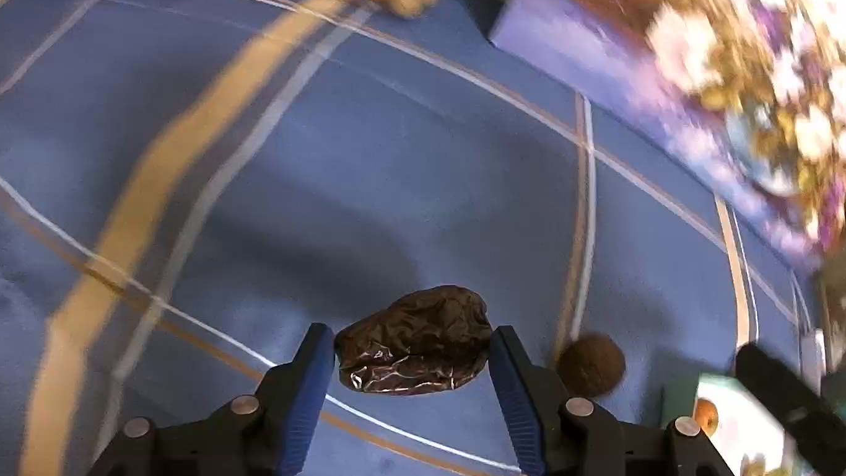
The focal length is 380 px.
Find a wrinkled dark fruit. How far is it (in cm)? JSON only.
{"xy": [415, 349], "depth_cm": 11.1}
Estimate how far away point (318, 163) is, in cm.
18.9
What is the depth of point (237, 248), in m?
0.160
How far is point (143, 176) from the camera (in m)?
0.159
